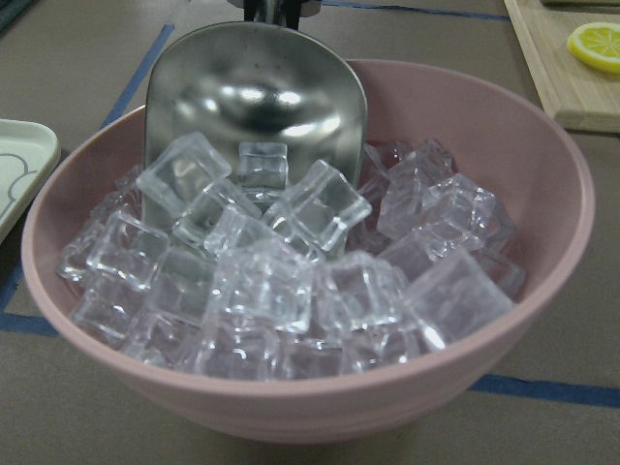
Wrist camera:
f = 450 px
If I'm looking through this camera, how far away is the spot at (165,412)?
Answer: 0.212 m
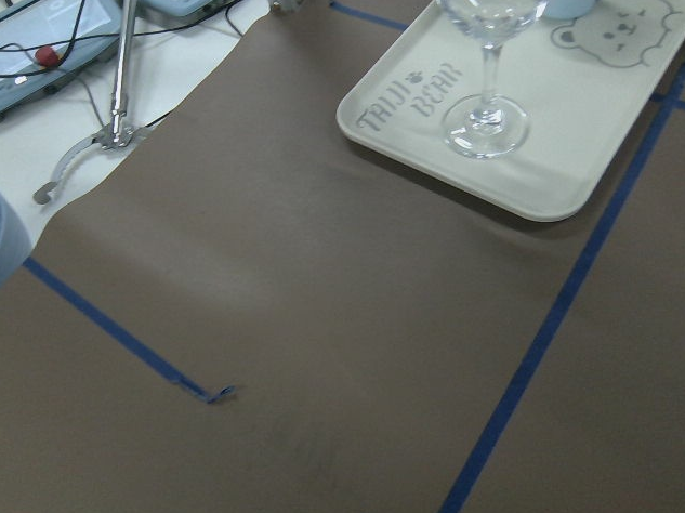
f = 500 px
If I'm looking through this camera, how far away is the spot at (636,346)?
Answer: 0.321 m
